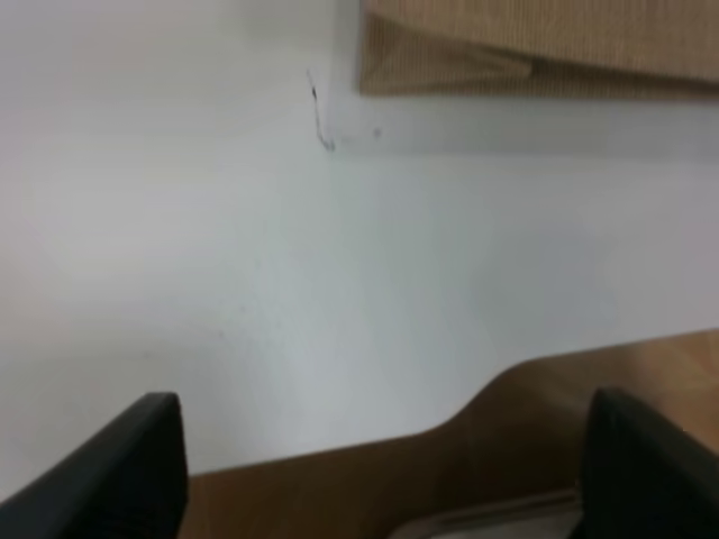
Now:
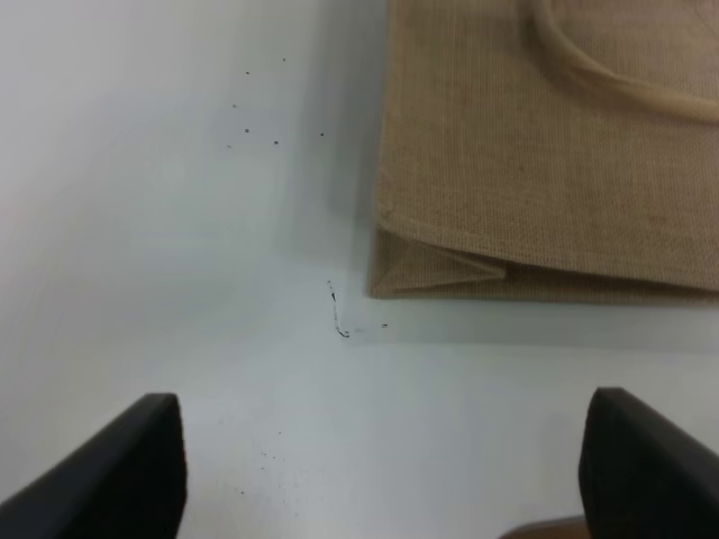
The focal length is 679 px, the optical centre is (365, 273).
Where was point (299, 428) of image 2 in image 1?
[278, 261]
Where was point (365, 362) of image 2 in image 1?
[353, 179]
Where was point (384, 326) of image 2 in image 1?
[376, 132]
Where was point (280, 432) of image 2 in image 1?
[257, 266]
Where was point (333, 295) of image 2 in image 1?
[313, 92]
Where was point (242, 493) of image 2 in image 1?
[219, 334]
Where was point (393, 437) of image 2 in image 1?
[386, 269]
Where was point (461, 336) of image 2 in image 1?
[467, 144]
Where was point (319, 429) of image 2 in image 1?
[302, 261]
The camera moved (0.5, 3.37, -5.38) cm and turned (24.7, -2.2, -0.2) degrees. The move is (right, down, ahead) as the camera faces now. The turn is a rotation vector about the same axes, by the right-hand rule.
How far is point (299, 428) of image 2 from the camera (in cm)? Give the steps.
Same point in image 1: (278, 261)
Lens distortion: small
With the camera's turn undone = (278, 261) rotated by (-24.7, 2.2, 0.2) degrees = (298, 570)
Shift in y = 570 - 428 = 142 px
Pixels from centre = 570 - 273 = 297 px
Depth = (focal length · move down - pixels from centre · move ahead) / shift = (679 · 3.37 - 297 · (-5.38)) / 142 = (2288.23 - (-1597.86)) / 142 = 3886.09 / 142 = 27.4 cm
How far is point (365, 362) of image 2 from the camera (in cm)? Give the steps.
Same point in image 1: (353, 179)
Lens distortion: small
With the camera's turn undone = (353, 179) rotated by (-24.7, 2.2, 0.2) degrees = (379, 478)
Shift in y = 478 - 362 = 116 px
Pixels from centre = 478 - 273 = 205 px
Depth = (focal length · move down - pixels from centre · move ahead) / shift = (679 · 3.37 - 205 · (-5.38)) / 116 = (2288.23 - (-1102.9)) / 116 = 3391.13 / 116 = 29.2 cm
